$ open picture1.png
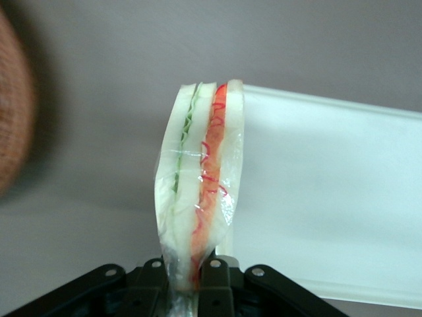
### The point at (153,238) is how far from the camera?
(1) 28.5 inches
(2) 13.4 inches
2

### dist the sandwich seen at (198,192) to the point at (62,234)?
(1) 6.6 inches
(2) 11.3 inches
2

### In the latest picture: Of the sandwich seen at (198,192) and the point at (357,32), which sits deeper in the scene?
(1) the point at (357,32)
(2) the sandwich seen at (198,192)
1

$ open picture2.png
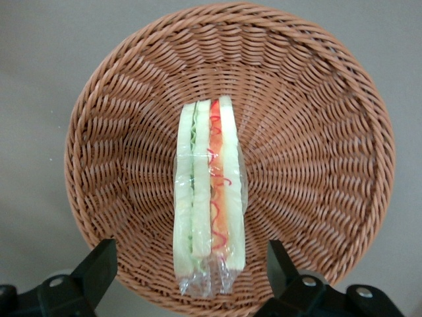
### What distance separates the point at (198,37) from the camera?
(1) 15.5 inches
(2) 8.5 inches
2

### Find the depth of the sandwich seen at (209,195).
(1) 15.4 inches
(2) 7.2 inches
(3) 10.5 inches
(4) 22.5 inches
2

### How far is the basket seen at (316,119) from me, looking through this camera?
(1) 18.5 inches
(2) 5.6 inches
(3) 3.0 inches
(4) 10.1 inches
4

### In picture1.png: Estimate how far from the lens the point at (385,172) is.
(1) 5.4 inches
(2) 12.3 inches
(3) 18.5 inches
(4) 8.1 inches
2

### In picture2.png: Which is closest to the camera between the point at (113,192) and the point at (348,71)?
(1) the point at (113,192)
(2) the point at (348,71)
2

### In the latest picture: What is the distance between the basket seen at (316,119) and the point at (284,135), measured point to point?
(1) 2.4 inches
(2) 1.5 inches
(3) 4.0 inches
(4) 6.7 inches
2

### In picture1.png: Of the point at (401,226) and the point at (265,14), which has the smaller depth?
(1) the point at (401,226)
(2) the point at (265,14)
2

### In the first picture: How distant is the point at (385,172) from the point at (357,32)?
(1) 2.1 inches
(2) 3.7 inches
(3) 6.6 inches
3

